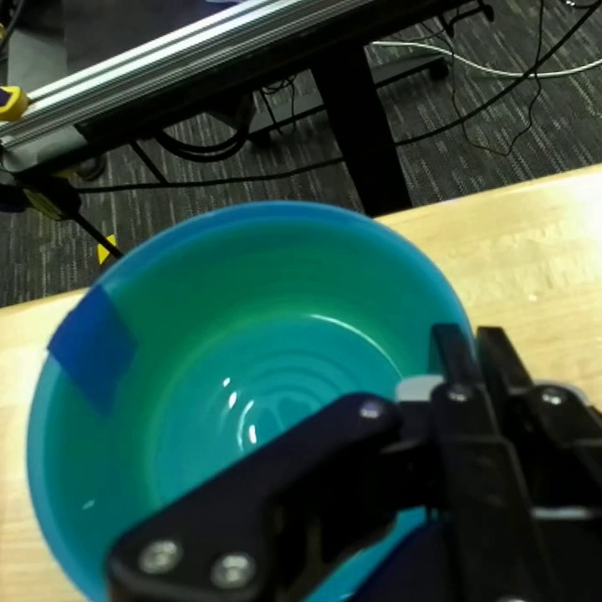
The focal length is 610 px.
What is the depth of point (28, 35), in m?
0.59
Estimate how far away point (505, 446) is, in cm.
10.1
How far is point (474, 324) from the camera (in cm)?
21.9
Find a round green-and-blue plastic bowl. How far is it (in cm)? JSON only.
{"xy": [227, 334], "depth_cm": 20.9}
